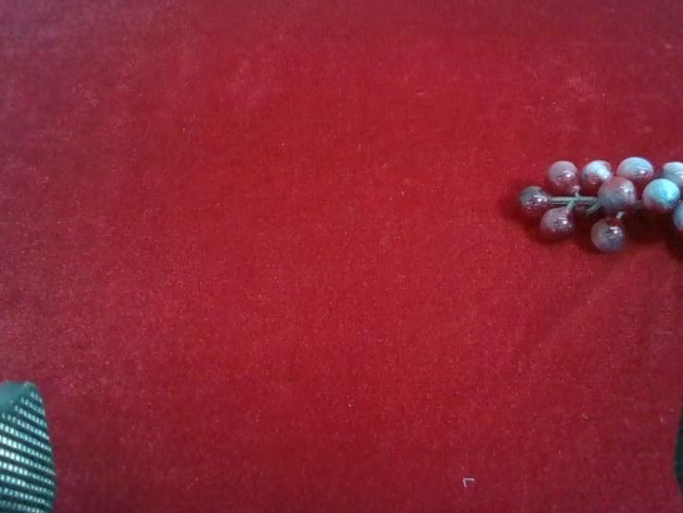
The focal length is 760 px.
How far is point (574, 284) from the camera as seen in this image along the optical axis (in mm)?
416

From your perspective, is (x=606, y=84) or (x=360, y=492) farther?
(x=606, y=84)

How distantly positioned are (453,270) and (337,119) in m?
0.130

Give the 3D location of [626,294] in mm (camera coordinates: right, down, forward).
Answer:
(153, 20, 412)

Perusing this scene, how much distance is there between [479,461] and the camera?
36.6 cm

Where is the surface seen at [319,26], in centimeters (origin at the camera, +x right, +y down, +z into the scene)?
(-1.5, -15.9, 52.9)

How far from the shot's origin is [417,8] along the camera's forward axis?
1.763 ft

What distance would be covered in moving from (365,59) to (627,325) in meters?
0.241

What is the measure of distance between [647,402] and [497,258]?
106mm

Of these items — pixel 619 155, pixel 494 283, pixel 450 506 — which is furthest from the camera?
pixel 619 155

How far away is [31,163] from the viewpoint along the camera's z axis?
1.534ft

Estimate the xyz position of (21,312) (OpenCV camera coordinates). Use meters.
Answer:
(-0.171, 0.030, 0.413)

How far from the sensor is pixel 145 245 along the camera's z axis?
1.425ft

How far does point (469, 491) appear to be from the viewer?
358 mm

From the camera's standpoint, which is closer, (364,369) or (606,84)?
(364,369)

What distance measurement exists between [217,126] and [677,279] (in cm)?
28.4

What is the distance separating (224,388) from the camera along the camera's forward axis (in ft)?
1.271

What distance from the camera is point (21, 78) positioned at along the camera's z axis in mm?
506

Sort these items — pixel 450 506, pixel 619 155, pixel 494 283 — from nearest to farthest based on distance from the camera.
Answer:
pixel 450 506
pixel 494 283
pixel 619 155

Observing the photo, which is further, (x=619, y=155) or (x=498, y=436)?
(x=619, y=155)

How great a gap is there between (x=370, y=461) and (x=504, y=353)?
0.294 ft

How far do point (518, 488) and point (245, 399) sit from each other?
138 mm

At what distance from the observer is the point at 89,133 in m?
0.480
